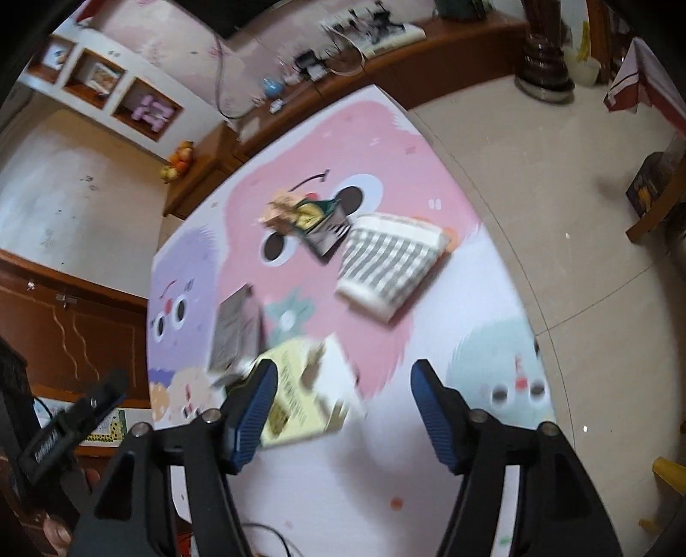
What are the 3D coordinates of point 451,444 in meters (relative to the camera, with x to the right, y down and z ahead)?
(0.032, 0.045, 0.065)

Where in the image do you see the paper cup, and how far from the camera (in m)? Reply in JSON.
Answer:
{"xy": [390, 266], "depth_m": 0.194}

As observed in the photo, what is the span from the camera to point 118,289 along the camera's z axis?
5.098 ft

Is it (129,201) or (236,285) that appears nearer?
(236,285)

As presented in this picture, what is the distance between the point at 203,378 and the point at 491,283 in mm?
384

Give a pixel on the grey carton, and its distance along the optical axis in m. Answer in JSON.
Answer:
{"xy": [236, 330], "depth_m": 0.275}

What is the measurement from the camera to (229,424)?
7.2cm

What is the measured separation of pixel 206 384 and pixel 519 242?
956 millimetres

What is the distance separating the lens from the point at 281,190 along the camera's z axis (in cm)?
28.4

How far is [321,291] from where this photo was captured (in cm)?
26.8

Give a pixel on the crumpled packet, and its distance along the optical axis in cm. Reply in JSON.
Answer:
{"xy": [282, 211], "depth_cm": 27.9}

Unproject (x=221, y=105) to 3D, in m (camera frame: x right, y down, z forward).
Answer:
(-0.702, -1.088, 1.095)

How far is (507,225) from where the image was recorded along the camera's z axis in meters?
0.775

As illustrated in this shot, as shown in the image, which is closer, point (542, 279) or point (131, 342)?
point (542, 279)

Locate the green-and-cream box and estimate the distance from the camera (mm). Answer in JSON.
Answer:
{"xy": [300, 394], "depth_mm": 215}

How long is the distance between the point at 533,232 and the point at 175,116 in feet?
5.845

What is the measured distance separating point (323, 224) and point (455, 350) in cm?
16.5

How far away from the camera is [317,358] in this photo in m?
0.236

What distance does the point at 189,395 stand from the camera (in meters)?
0.347

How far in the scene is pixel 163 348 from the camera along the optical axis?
41.9 cm

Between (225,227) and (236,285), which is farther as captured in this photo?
(225,227)
